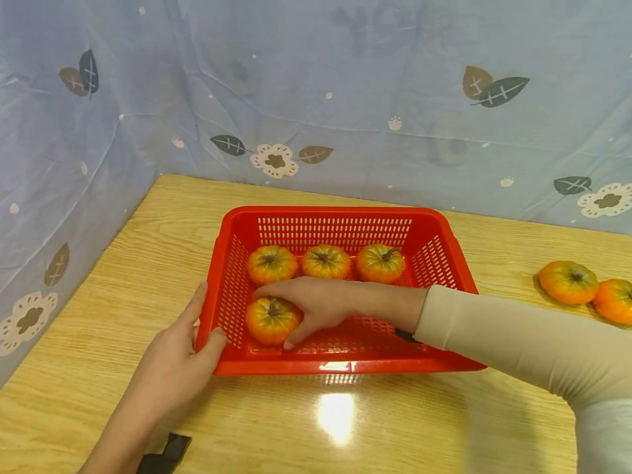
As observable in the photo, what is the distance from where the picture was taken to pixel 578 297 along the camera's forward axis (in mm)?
482

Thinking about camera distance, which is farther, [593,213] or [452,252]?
[593,213]

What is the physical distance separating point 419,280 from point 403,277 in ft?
0.094

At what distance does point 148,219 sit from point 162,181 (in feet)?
0.386

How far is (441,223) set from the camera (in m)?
0.474

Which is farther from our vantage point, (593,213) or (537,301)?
(593,213)

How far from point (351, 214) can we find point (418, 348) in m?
0.249

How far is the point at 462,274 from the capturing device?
41.5 centimetres

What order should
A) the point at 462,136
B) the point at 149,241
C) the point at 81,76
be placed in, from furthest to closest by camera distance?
the point at 149,241 → the point at 462,136 → the point at 81,76

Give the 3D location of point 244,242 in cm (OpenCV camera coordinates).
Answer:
(-11.4, 1.0, 48.9)

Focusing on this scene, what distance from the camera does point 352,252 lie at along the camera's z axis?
53.6cm

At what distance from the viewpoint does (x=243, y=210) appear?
1.541 ft

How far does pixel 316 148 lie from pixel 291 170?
0.267 feet

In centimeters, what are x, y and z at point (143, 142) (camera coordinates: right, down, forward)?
(-31.9, -19.4, 57.0)

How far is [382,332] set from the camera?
46.8 centimetres

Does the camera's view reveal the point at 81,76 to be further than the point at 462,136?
No

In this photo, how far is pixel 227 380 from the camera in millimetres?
417

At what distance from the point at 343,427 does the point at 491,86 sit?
546 mm

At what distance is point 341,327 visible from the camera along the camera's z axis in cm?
47.0

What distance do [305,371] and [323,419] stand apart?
0.066 meters

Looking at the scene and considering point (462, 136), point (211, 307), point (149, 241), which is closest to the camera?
point (211, 307)

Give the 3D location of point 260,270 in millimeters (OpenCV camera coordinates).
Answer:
(-84, 57, 464)

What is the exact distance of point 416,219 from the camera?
0.497 meters
